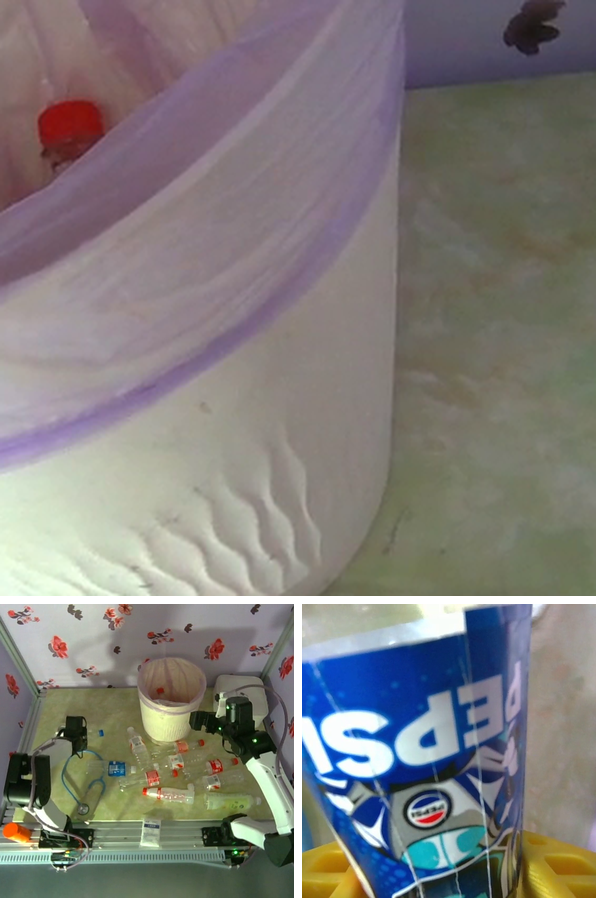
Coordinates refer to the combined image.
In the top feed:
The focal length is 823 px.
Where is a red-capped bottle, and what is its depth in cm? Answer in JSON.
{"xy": [70, 123], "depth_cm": 38.2}
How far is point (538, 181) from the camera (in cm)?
47.3
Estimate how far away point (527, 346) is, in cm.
42.4
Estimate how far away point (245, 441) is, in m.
0.213
